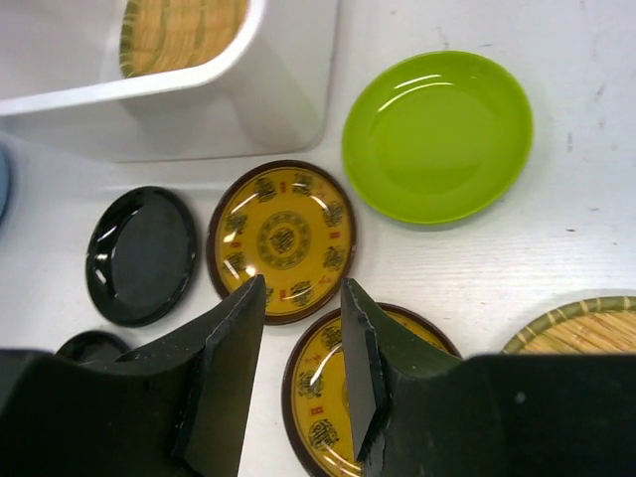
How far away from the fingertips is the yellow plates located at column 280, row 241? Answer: approx. 215 mm
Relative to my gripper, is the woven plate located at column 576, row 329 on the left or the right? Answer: right
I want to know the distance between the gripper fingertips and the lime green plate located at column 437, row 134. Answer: approx. 232 mm
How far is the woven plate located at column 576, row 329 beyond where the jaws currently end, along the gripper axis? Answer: approx. 37 mm
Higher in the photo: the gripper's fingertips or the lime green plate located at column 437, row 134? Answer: the lime green plate located at column 437, row 134
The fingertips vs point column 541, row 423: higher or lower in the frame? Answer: higher
